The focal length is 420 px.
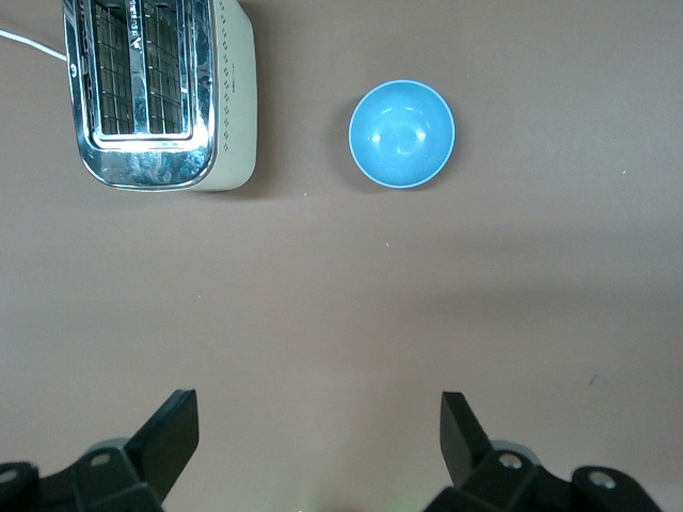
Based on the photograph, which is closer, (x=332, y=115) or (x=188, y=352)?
(x=332, y=115)

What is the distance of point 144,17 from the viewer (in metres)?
0.416

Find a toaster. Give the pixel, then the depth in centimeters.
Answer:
(160, 92), 43.9 centimeters

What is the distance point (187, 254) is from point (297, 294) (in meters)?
0.178

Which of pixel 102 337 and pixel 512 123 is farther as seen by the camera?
pixel 102 337

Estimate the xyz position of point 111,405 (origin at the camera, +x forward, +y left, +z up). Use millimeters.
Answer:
(674, 384, -239)

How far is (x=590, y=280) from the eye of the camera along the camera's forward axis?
59.4cm

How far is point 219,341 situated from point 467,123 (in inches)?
19.33

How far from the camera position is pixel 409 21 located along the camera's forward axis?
1.823 feet

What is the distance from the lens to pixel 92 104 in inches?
16.93

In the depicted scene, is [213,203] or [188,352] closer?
[213,203]

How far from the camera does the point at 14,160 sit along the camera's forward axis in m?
0.616

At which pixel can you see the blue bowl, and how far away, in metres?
[401, 133], 0.563 metres

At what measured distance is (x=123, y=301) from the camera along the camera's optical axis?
2.112 ft

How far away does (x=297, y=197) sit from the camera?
0.602 metres

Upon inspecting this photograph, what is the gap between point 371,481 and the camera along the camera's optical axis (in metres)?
0.668

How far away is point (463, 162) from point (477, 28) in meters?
0.177

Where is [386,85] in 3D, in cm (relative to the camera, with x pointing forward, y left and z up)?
(53.2, -5.4, 22.6)

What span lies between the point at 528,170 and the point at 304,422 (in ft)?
1.670
